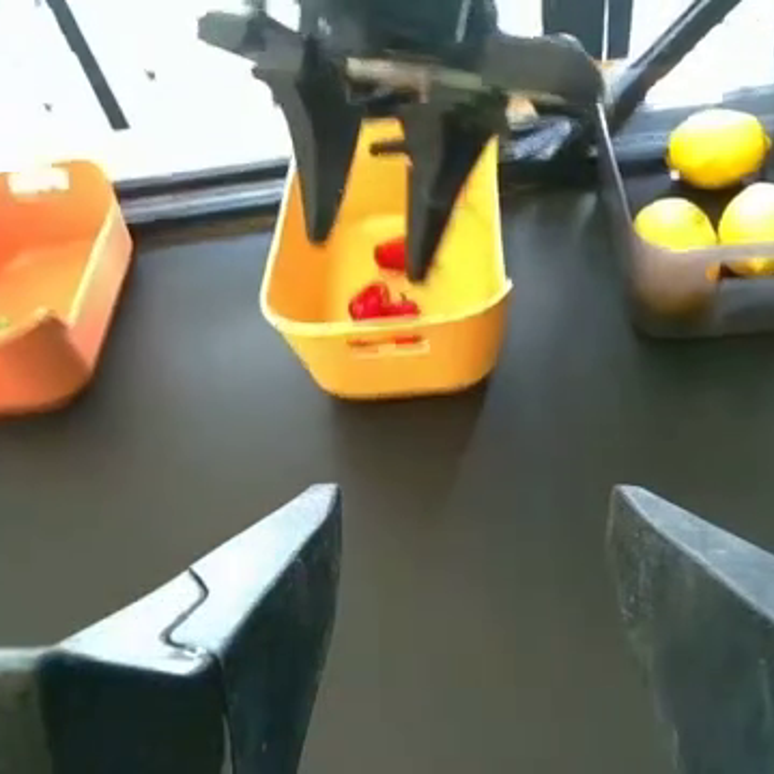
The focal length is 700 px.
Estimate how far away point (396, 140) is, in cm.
49.8
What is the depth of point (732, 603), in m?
0.072
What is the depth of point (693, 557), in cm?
8.0
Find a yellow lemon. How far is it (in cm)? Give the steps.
Position in the image: (721, 142)
Opposite edges: (669, 148), (768, 148)
Size in the image = 768 - 669 = 99 px
Physical size ≈ 6.5 cm
Depth = focal length × physical size / size in the image = 700 × 6.5 / 99 = 46.0 cm
